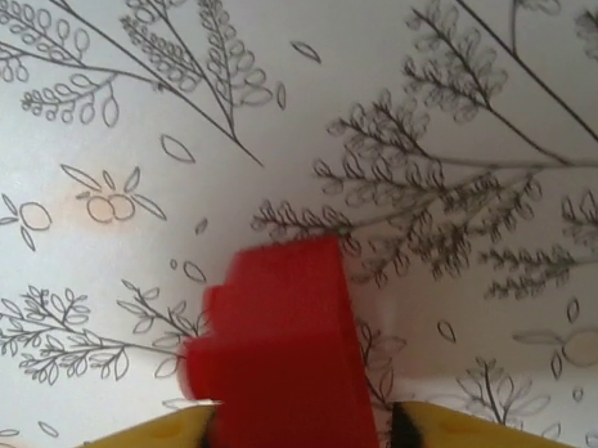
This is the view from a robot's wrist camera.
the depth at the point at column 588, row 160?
Approximately 0.083 m.
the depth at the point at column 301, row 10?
Approximately 0.077 m.
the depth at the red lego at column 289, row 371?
Approximately 0.065 m.
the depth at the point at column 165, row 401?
Approximately 0.107 m.
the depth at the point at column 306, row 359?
Approximately 0.064 m.
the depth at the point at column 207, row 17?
Approximately 0.078 m.
